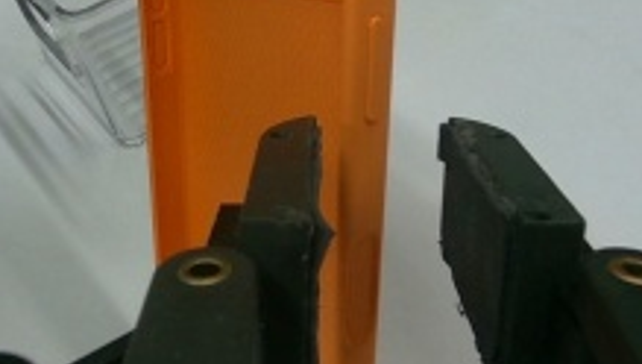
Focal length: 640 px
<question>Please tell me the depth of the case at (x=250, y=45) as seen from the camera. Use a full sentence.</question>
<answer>Along the camera's viewing axis, the case at (x=250, y=45) is 0.144 m out.</answer>
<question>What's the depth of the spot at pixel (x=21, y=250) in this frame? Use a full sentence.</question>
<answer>The spot at pixel (x=21, y=250) has a depth from the camera of 0.249 m.</answer>
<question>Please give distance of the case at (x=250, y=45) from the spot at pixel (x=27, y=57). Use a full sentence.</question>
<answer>In the real scene, the case at (x=250, y=45) and the spot at pixel (x=27, y=57) are separated by 0.226 m, point to point.</answer>
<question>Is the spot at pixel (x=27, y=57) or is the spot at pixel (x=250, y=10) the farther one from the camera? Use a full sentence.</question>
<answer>Of the spot at pixel (x=27, y=57) and the spot at pixel (x=250, y=10), the more distant from the viewpoint is the spot at pixel (x=27, y=57).</answer>
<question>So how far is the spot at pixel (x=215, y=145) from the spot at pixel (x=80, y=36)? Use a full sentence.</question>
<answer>As the crow flies, the spot at pixel (x=215, y=145) to the spot at pixel (x=80, y=36) is 0.103 m.</answer>
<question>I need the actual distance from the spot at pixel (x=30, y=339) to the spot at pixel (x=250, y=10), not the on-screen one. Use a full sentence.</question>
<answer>The spot at pixel (x=250, y=10) lies at a distance from the spot at pixel (x=30, y=339) of about 0.152 m.</answer>
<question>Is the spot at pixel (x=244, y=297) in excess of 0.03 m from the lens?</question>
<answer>yes</answer>
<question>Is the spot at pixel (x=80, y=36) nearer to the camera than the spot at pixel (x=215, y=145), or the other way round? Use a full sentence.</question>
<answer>Between the spot at pixel (x=80, y=36) and the spot at pixel (x=215, y=145), the nearer to the camera turns out to be the spot at pixel (x=215, y=145).</answer>
